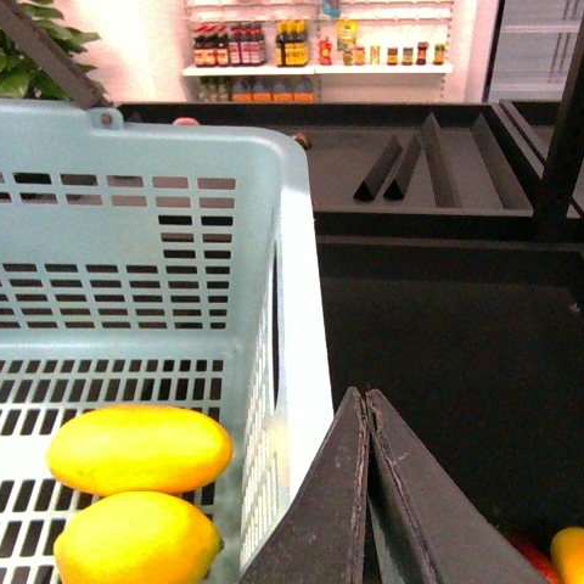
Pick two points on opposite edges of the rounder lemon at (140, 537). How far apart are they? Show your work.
True size: about 9.0 cm
Opposite edges: (57, 537), (220, 537)
Size in the image = 220 - 57 = 163 px
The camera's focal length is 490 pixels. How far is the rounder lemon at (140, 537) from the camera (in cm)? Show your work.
Depth = focal length * true size / size in the image = 490 * 9.0 / 163 = 27.1 cm
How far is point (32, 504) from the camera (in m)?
0.323
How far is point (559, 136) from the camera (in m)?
0.714
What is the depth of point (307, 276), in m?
0.219
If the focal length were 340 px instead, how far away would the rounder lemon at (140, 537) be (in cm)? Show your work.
Depth = focal length * true size / size in the image = 340 * 9.0 / 163 = 18.8 cm
